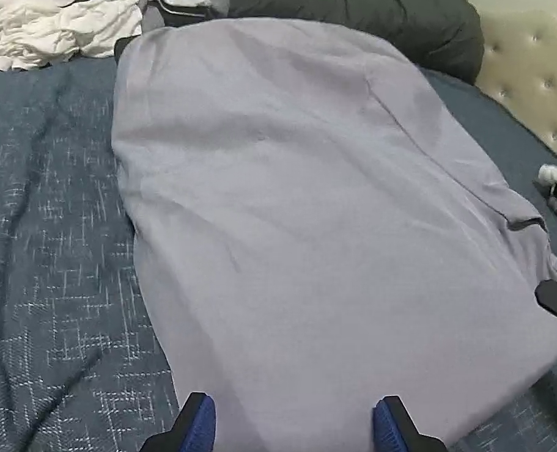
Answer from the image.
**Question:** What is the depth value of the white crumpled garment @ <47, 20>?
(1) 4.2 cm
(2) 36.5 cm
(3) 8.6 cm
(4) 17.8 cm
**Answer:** (2)

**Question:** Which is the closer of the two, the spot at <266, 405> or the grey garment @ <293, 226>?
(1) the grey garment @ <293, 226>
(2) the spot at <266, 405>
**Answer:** (2)

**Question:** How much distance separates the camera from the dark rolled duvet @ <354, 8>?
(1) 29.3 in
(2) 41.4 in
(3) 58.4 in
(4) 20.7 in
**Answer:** (1)

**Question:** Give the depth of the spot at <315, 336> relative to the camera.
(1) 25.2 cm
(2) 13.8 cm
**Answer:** (2)

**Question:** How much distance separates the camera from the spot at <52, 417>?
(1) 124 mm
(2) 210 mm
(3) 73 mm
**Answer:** (1)

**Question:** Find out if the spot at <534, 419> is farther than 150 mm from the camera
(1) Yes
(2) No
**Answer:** (1)

